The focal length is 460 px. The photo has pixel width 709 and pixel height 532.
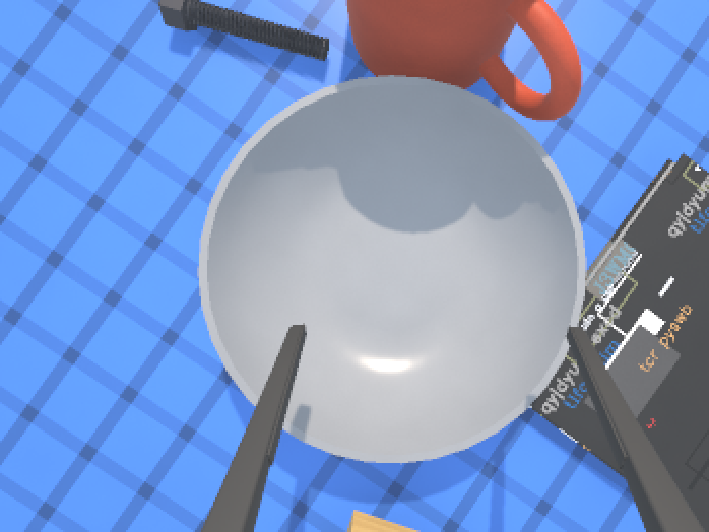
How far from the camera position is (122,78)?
0.688 feet

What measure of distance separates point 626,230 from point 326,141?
0.136 m

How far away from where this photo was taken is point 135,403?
211 millimetres

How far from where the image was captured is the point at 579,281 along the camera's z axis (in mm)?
159

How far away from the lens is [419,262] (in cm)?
19.7

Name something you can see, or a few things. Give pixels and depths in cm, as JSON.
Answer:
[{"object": "bolt", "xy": [234, 25], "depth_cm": 19.5}, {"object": "bowl", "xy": [395, 267], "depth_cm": 19.8}]

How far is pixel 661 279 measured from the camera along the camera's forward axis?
182mm

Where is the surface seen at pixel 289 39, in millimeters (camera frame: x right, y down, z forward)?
(-26, -95, 193)

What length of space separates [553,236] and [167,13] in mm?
181

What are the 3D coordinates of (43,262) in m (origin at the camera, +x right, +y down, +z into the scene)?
(-0.131, -0.002, 0.213)

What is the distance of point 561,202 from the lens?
16.1 cm

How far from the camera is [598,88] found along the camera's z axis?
0.194 m

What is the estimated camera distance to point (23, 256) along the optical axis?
214 millimetres
